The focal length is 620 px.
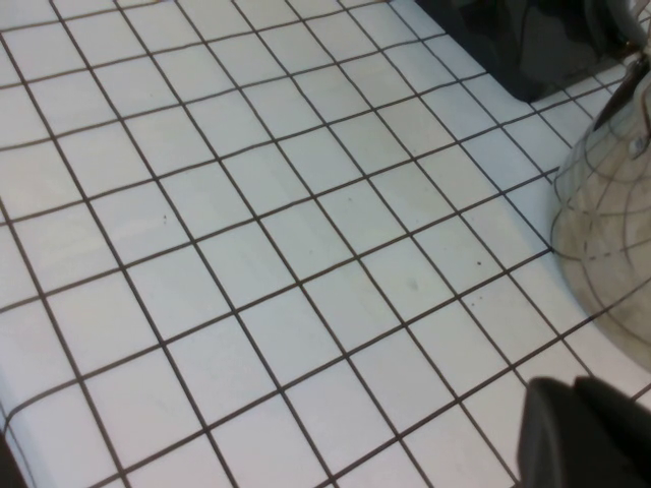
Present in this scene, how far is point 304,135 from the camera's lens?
1.251 feet

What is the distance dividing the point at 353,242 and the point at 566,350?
0.428 feet

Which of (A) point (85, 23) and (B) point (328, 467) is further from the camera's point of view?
(A) point (85, 23)

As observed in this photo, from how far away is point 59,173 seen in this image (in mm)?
336

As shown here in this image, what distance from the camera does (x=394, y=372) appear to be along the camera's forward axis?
1.025 feet

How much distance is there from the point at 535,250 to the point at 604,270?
0.157 feet

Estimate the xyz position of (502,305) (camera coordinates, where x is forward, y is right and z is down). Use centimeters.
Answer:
(34.5, 10.0, 2.7)

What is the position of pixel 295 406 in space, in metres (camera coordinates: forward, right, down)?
(0.292, -0.013, 0.071)

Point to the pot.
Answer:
[610, 214]

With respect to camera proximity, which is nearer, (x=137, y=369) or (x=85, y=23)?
(x=137, y=369)

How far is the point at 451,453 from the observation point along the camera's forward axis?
0.296m

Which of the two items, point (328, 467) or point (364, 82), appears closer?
point (328, 467)

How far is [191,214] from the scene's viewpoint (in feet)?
1.105

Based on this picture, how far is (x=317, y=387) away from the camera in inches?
11.79

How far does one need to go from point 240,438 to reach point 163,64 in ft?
0.785

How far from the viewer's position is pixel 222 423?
11.05 inches

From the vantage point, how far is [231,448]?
277 millimetres

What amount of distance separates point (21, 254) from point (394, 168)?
0.214 meters
